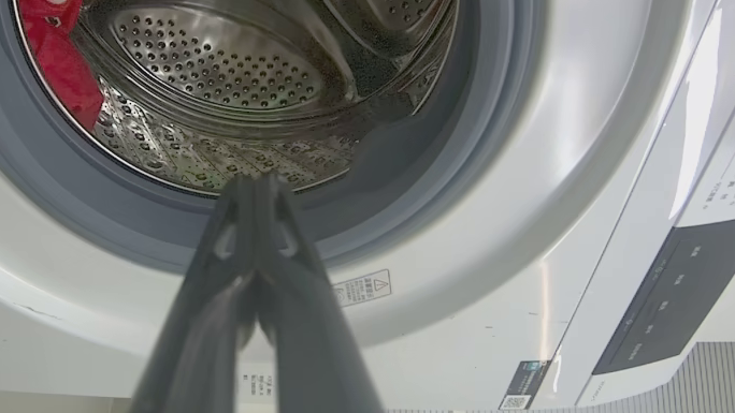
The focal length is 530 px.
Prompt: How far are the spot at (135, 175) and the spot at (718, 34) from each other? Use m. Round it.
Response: 0.39 m

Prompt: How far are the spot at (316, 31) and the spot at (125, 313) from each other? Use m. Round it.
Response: 0.44 m

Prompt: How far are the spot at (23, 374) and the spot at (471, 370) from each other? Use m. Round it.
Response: 0.37 m

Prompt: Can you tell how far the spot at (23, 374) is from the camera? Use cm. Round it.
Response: 41 cm

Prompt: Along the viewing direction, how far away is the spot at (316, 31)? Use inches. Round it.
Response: 27 in

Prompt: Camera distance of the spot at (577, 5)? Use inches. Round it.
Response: 12 in

